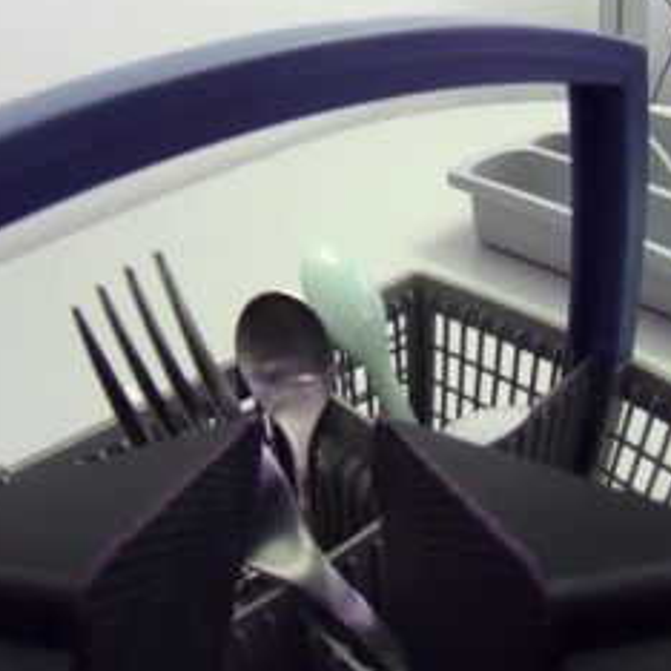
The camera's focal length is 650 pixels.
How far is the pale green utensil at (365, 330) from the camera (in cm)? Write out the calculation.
Physical span ≈ 5.3 cm
Edges: (315, 253), (404, 390)
Span in pixels = √((404 − 315)² + (390 − 253)²) = 163 px
Depth = focal length × physical span / span in pixels = 650 × 5.3 / 163 = 21.1 cm
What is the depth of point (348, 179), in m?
0.637
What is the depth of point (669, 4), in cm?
125.4
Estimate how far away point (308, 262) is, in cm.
20.3
